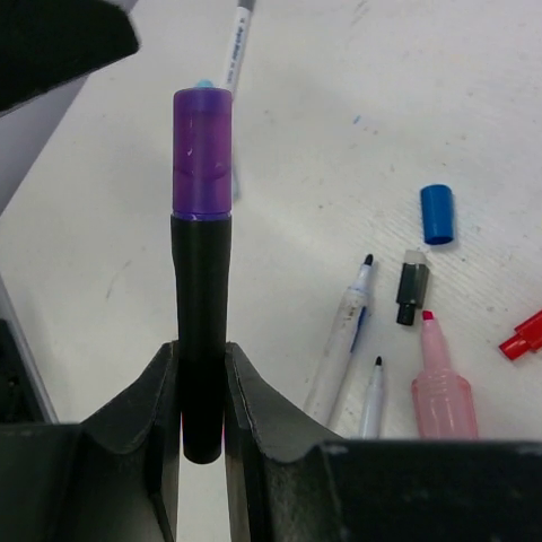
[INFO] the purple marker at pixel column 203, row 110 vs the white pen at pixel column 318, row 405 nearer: The purple marker.
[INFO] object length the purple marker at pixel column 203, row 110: 103 mm.
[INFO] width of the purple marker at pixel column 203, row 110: 13 mm.
